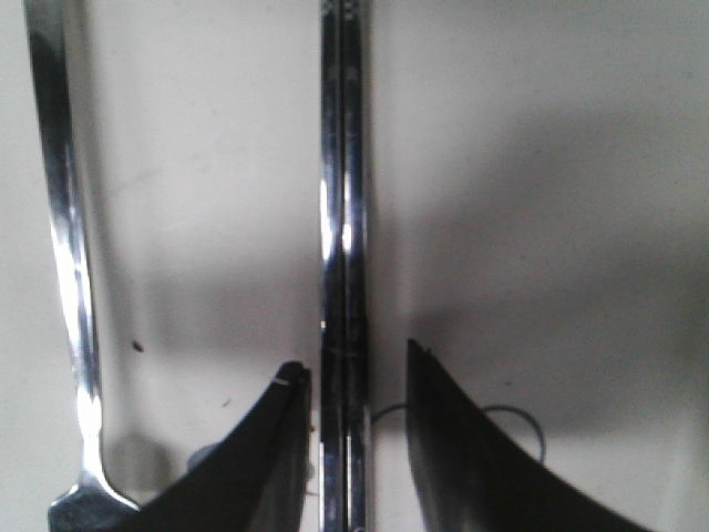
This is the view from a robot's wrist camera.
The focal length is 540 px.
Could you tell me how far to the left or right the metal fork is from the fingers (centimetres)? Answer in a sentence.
Measured left/right from the fingertips, the metal fork sits 6.1 cm to the left.
